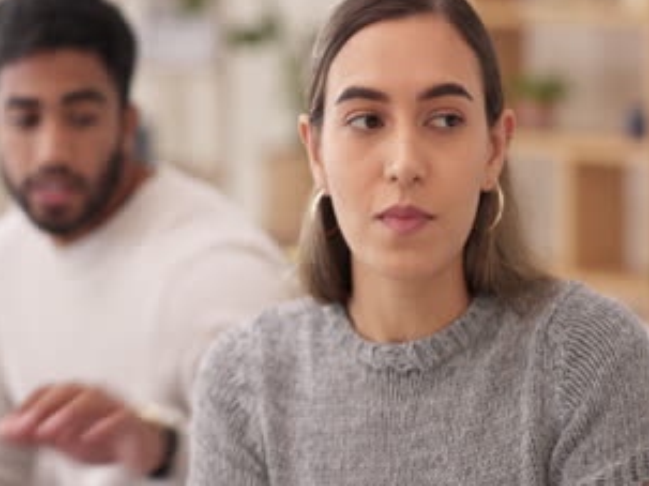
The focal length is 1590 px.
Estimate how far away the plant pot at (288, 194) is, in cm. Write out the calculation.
Edges: (289, 146), (287, 245)
Physical size ≈ 31.3 cm
Size in the image = sqrt((289 - 287)^2 + (245 - 146)^2) = 99 px
Depth = focal length * physical size / size in the image = 1590 * 31.3 / 99 = 502.7 cm
